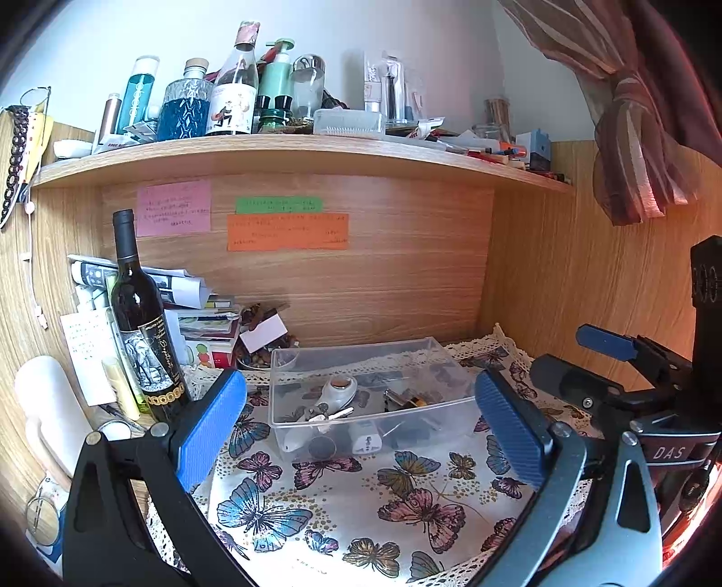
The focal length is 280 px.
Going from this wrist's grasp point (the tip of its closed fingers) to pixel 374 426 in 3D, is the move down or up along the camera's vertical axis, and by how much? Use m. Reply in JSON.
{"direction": "down", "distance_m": 0.111}

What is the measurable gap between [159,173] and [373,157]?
29.6 cm

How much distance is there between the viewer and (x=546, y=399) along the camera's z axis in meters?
0.374

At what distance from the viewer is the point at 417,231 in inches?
20.08

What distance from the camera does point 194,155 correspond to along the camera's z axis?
0.666 feet

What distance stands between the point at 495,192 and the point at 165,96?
60.5 cm

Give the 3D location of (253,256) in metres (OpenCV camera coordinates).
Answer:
(-0.181, -0.060, 0.442)

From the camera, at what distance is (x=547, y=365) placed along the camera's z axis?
11.3 cm

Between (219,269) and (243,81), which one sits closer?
(243,81)

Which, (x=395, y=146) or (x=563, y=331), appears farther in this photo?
(x=563, y=331)

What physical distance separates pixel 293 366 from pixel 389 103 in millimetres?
455

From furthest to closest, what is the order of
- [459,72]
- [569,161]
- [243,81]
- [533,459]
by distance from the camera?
[459,72]
[569,161]
[243,81]
[533,459]

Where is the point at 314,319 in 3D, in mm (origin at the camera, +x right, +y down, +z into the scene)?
(-86, 53, 508)

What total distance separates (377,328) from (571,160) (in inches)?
19.09

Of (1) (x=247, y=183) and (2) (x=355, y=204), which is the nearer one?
(1) (x=247, y=183)

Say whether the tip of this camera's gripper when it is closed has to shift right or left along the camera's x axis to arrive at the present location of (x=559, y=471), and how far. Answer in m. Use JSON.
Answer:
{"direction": "right", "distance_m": 0.053}

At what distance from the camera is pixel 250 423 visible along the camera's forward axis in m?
0.317

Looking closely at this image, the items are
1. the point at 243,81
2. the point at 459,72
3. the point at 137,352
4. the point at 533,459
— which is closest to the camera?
the point at 533,459

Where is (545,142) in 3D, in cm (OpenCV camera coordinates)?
(31.9, -25.6, 34.8)

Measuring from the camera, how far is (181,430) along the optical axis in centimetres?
6.5

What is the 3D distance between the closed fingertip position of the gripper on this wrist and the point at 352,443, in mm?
202

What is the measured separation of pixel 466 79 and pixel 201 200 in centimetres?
59.1

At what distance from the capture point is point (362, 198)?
0.461 m

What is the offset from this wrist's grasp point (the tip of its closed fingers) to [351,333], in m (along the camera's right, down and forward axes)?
(-0.018, 0.046, 0.407)

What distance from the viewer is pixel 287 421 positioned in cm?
33.9

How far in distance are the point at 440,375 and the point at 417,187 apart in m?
0.333

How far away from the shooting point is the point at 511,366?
1.552 ft
